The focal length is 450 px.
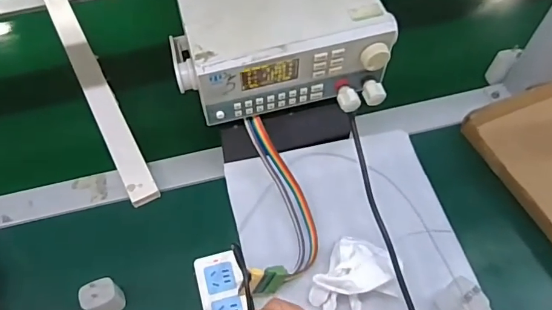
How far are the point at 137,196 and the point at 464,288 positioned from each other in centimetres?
40.4

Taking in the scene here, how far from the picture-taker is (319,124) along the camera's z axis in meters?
0.624

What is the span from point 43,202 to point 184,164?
0.205m

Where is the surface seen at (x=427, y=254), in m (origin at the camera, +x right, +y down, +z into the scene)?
(0.181, 0.120, 0.558)

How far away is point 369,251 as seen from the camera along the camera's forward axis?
0.519 metres

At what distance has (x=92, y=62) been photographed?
0.712m

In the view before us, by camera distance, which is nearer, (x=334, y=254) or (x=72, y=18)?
(x=334, y=254)

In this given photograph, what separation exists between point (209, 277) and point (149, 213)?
0.447 feet

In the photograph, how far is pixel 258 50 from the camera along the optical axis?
1.526 ft

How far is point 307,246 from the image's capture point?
0.561m

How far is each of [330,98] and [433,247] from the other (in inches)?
8.67

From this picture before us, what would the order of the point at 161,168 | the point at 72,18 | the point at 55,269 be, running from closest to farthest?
1. the point at 55,269
2. the point at 161,168
3. the point at 72,18

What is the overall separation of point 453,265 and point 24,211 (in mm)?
559

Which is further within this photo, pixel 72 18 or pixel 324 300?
pixel 72 18

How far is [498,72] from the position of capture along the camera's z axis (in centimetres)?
71.5

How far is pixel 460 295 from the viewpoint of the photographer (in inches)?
19.25

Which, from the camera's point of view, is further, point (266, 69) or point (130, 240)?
point (130, 240)

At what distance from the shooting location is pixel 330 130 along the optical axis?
0.630m

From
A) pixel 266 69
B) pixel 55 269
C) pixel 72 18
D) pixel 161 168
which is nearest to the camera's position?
pixel 266 69

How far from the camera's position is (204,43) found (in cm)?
47.7

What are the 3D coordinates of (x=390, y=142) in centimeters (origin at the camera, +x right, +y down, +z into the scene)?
(15.6, -1.6, 63.9)

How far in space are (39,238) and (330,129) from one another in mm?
408

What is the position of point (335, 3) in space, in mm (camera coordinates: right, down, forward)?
(62, -164, 502)
